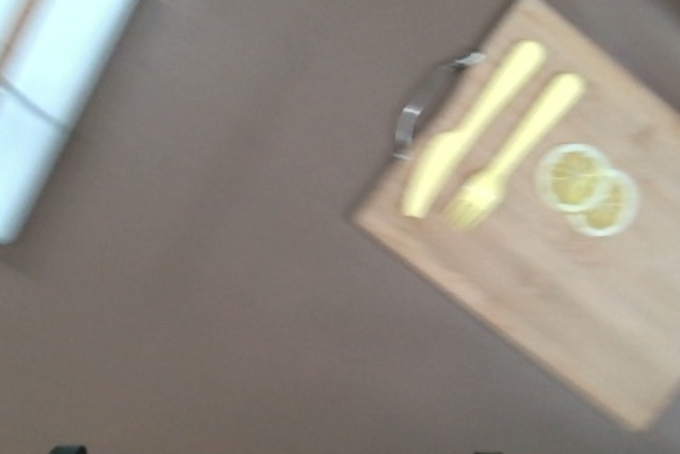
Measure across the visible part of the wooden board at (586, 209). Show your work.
True span ≈ 24.2 cm
Edge pixels: (494, 328), (667, 106)
Span in pixels = √((667 − 494)² + (328 − 106)²) = 281 px
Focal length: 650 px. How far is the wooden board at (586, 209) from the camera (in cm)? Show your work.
Depth = focal length × true span / span in pixels = 650 × 24.2 / 281 = 56.0 cm
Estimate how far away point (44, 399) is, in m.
0.552
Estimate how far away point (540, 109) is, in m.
0.538
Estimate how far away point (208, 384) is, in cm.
56.3
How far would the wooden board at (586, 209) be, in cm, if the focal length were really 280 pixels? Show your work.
Depth = focal length × true span / span in pixels = 280 × 24.2 / 281 = 24.1 cm
